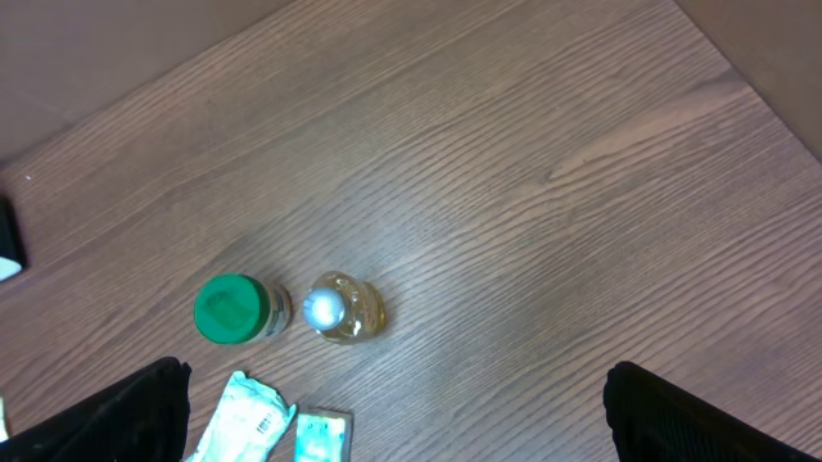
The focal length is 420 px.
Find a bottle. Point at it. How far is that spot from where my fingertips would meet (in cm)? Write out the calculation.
Where the fingertips would meet: at (406, 382), depth ~ 9.5 cm
Bottle: at (240, 307), depth ~ 38.6 cm
Forward = object depth - fingertip depth = 38.6 - 9.5 = 29.1 cm
Right of the fingertips ~ -15.4 cm
Down from the fingertips ~ 3.8 cm
Total distance = sqrt(forward**2 + right**2 + down**2) = sqrt(29.1**2 + (-15.4)**2 + 3.8**2) = 33.1 cm
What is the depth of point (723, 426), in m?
0.066
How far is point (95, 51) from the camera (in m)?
0.471
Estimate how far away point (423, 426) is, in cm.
43.2
